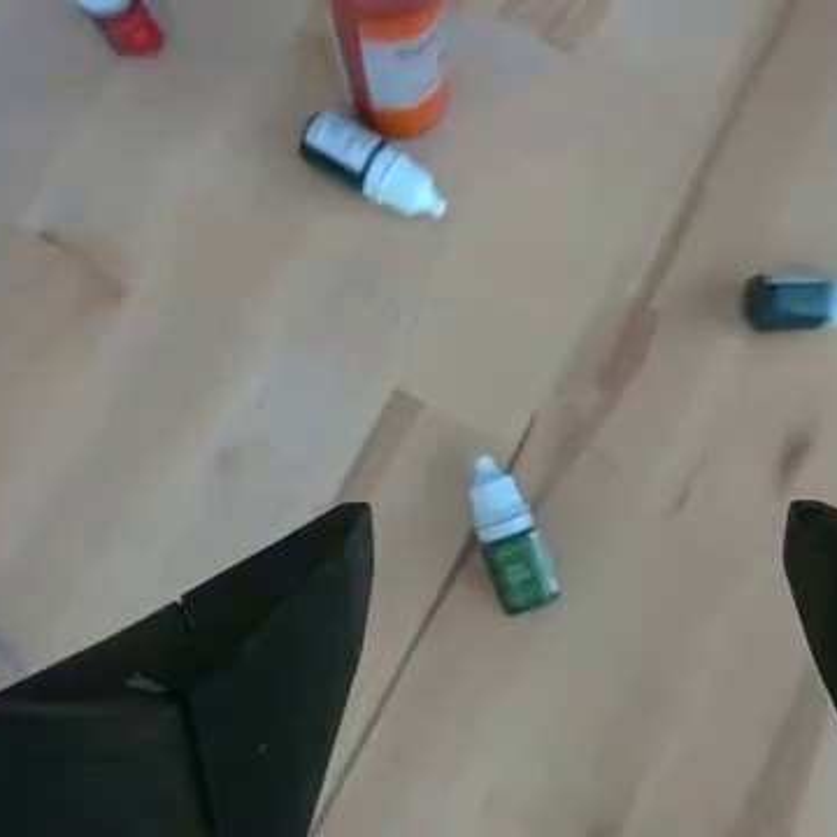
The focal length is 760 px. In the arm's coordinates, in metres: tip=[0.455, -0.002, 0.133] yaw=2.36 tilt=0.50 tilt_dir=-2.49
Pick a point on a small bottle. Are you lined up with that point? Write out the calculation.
Small bottle: at (517, 556)
Going straight down, the gripper lands at: (529, 531)
Offset right in the image ≈ -0.004 m
Offset up in the image ≈ -0.007 m
Image right, in the arm's axes = (cos(yaw), sin(yaw)) = (cos(2.36), sin(2.36)) = (-0.710, 0.704)
Image up, in the arm's axes = (-sin(yaw), cos(yaw)) = (-0.704, -0.710)
Move = offset right × image right + offset up × image up = -0.004 × (-0.710, 0.704) + (-0.007) × (-0.704, -0.710) = (0.008, 0.002) m
New position = tip + move = (0.455, -0.002) + (0.008, 0.002) = (0.463, 0.000) m
Length of the move = √(0.008² + 0.002²) = 0.008 m
Lined up (within 0.02 m)? 0.008 < 0.02, so yes
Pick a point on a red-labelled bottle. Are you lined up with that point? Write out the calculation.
Red-labelled bottle: at (408, 73)
Going straight down, the gripper lands at: (529, 531)
Offset right in the image ≈ -0.038 m
Offset up in the image ≈ 0.127 m
Image right, in the arm's axes = (cos(yaw), sin(yaw)) = (cos(2.36), sin(2.36)) = (-0.710, 0.704)
Image up, in the arm's axes = (-sin(yaw), cos(yaw)) = (-0.704, -0.710)
Move = offset right × image right + offset up × image up = -0.038 × (-0.710, 0.704) + 0.127 × (-0.704, -0.710) = (-0.062, -0.117) m
New position = tip + move = (0.455, -0.002) + (-0.062, -0.117) = (0.393, -0.119) m
Length of the move = √((-0.062)² + (-0.117)²) = 0.132 m
Lined up (within 0.02 m)? 0.132 ≥ 0.02, so no
